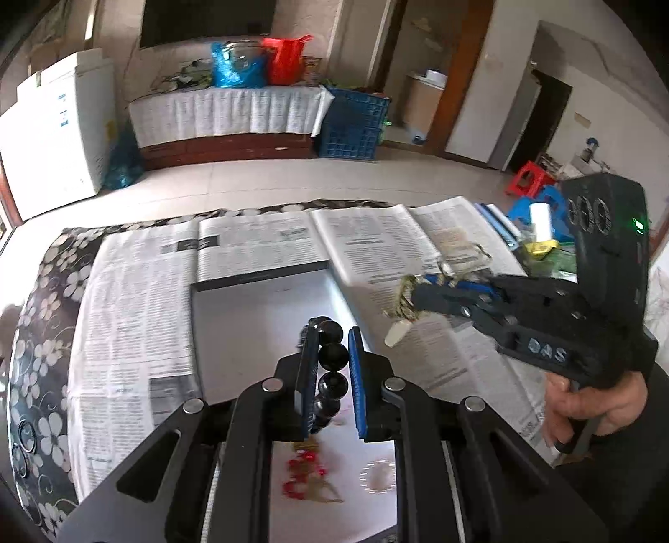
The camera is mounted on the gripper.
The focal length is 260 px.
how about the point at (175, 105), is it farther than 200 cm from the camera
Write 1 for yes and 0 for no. 0
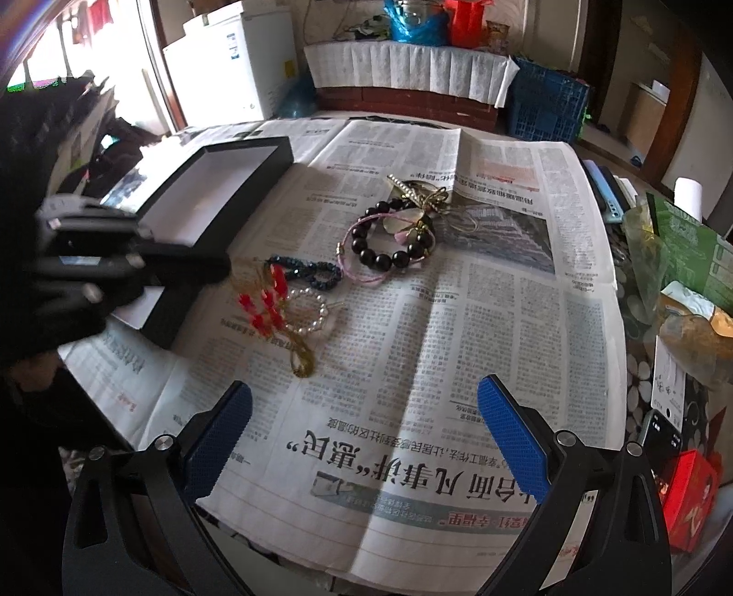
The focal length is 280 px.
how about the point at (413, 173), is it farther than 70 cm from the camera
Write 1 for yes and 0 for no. 0
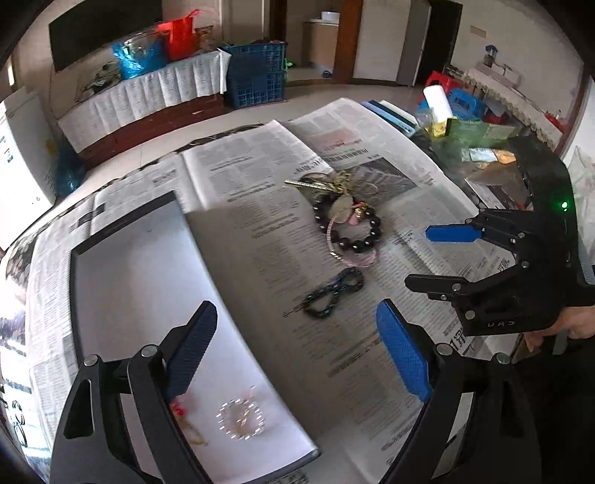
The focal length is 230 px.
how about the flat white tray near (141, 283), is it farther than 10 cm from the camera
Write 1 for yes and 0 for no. 1
